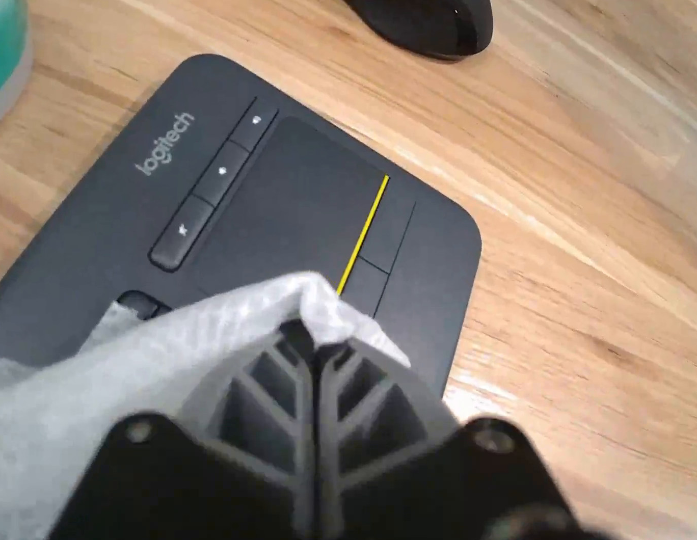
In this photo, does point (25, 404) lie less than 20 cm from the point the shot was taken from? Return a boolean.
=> True
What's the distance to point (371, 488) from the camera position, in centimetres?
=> 7.2
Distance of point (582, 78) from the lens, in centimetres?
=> 29.3
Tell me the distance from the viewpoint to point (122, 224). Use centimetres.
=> 14.4
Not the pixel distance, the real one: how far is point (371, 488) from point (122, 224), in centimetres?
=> 11.1
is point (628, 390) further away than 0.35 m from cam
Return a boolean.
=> False
